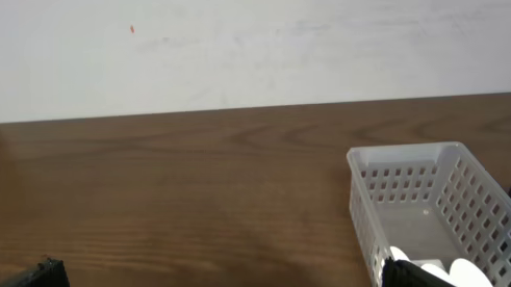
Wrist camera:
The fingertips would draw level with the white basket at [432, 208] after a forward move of 10.8 in.
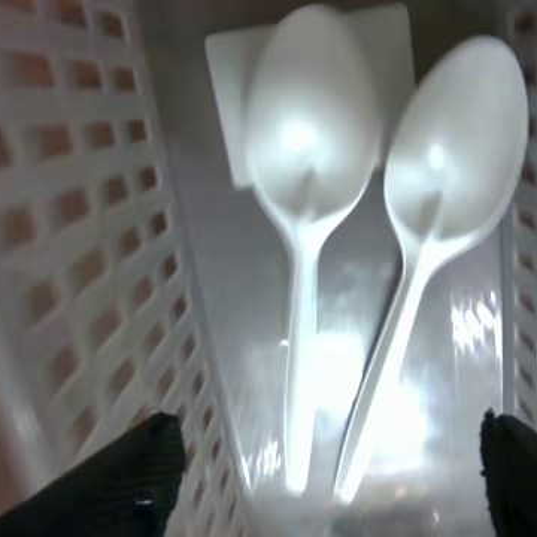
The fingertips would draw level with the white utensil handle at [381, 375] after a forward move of 2.9 in.
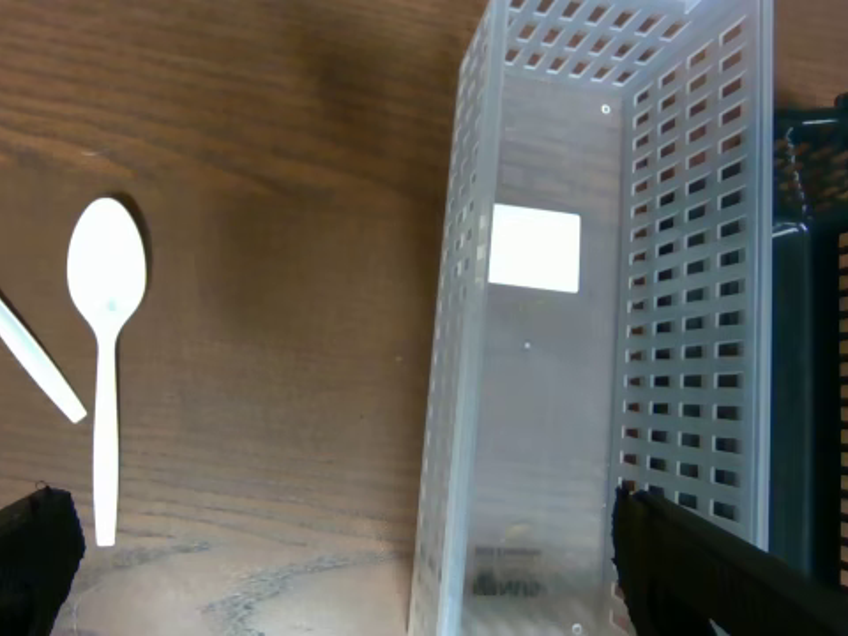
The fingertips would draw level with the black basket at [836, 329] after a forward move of 8.2 in.
